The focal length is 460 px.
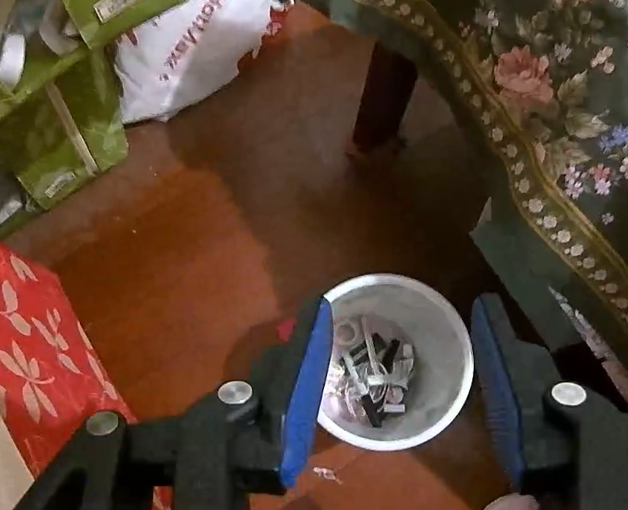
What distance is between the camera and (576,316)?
347mm

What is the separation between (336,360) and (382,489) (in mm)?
198

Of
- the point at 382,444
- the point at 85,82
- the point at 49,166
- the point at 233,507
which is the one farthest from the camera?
the point at 49,166

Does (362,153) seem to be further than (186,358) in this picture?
Yes

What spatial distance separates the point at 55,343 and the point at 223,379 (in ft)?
0.780

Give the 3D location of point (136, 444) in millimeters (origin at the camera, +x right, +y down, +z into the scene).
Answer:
(-34, 35, 74)

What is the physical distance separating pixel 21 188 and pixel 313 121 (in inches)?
19.67

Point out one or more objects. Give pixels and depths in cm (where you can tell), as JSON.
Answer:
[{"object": "red box", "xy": [10, 331]}, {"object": "floor", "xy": [225, 205], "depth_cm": 68.9}, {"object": "white HotMax bag", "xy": [203, 42], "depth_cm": 64.1}, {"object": "white bin", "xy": [451, 353], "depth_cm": 47.0}]

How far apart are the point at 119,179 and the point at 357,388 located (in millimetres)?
484

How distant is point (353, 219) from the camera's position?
69.0cm

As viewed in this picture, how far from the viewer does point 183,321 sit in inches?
25.03

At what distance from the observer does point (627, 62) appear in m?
0.227

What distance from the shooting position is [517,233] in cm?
32.5

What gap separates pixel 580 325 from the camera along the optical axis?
353 mm

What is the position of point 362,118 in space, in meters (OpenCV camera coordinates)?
(0.070, -0.200, 0.649)

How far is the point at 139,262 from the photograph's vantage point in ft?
2.155

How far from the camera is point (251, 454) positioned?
7.0 cm

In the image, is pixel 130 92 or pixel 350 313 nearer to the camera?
pixel 350 313
